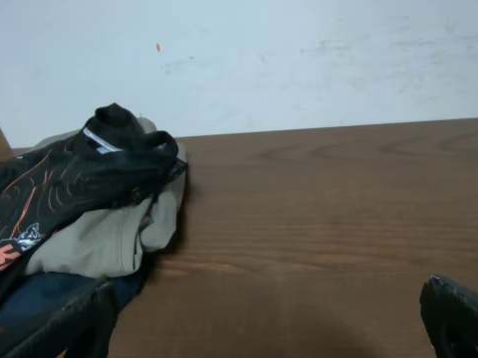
Compared with the fingertips, the black fabric at pixel [23, 199] sits off to the side by 0.23 metres left.
The forward offset of the black fabric at pixel [23, 199] from the gripper's fingertips along the gripper's axis is 0.19 metres.
